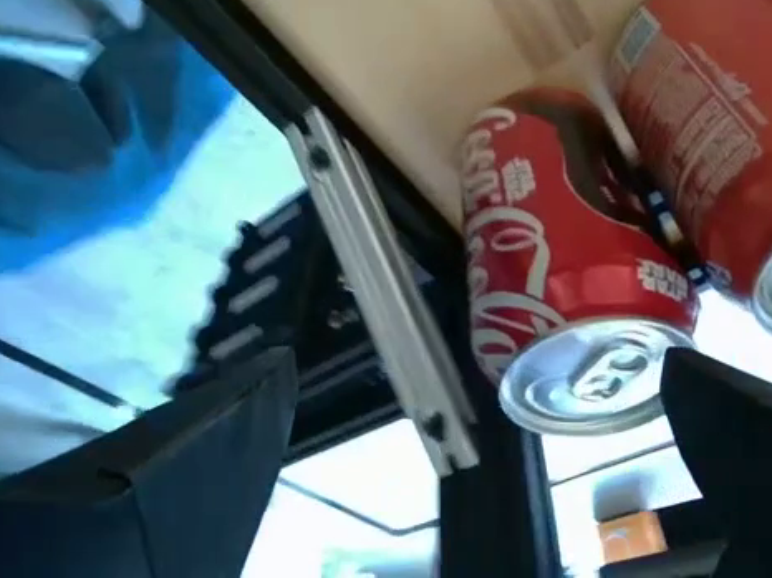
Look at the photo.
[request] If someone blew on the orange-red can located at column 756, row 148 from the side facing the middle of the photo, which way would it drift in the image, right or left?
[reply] right
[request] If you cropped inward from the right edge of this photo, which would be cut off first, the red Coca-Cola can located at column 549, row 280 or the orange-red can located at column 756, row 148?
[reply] the orange-red can
